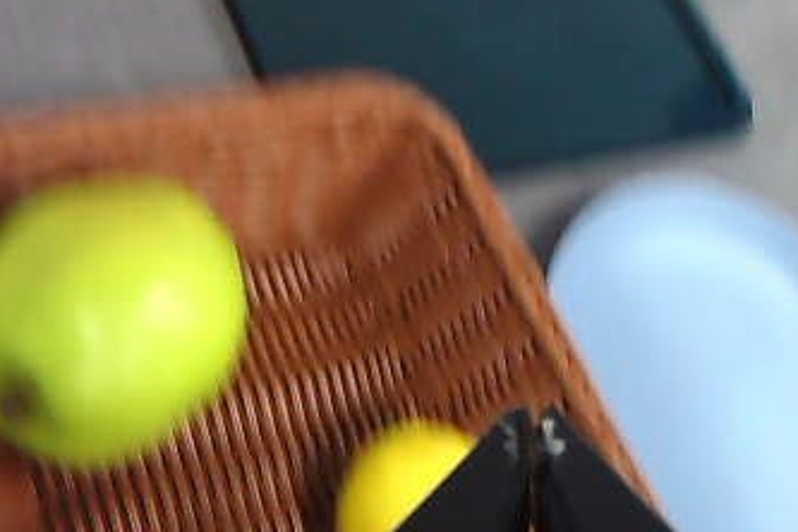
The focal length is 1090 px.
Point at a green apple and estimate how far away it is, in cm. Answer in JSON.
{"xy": [97, 315], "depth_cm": 27.9}
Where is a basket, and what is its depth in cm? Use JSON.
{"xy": [401, 303], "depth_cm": 39.9}
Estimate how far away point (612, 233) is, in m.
0.481
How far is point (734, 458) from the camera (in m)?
0.460
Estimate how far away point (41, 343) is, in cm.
27.3
